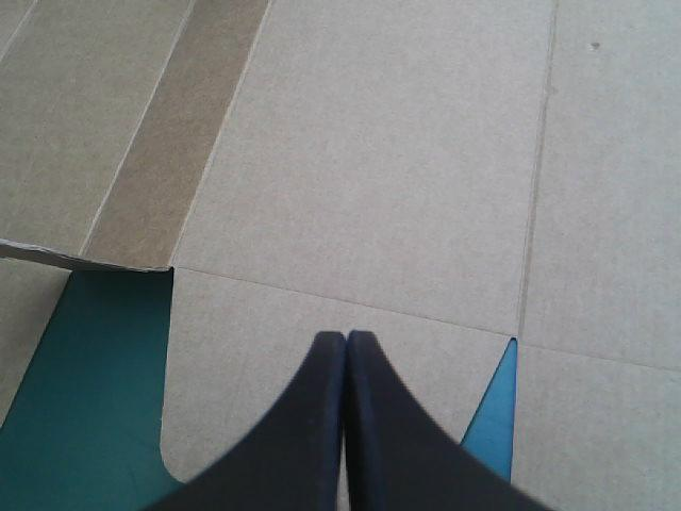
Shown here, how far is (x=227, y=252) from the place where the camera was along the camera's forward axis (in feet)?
0.988

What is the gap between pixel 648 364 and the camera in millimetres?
234

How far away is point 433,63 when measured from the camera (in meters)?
0.332

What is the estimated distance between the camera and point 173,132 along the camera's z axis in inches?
13.96

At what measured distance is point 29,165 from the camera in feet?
1.234

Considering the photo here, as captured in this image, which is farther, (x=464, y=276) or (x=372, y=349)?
(x=464, y=276)

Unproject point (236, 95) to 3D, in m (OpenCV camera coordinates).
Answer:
(-0.069, -0.092, 0.357)

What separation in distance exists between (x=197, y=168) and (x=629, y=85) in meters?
0.257

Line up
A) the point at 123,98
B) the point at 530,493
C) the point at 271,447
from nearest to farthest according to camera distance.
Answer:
the point at 271,447 → the point at 530,493 → the point at 123,98

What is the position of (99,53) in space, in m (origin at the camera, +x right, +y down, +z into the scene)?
(-0.187, -0.138, 0.414)

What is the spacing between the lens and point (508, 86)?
312 mm

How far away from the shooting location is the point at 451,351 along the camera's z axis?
253 mm

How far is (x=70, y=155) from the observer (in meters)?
0.371

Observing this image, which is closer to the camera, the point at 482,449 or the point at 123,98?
the point at 482,449

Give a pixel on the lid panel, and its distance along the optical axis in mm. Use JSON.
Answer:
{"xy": [383, 149], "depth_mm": 311}

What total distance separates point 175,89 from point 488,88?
214 mm

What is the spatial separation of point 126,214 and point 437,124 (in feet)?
0.658

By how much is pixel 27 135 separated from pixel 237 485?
15.98 inches
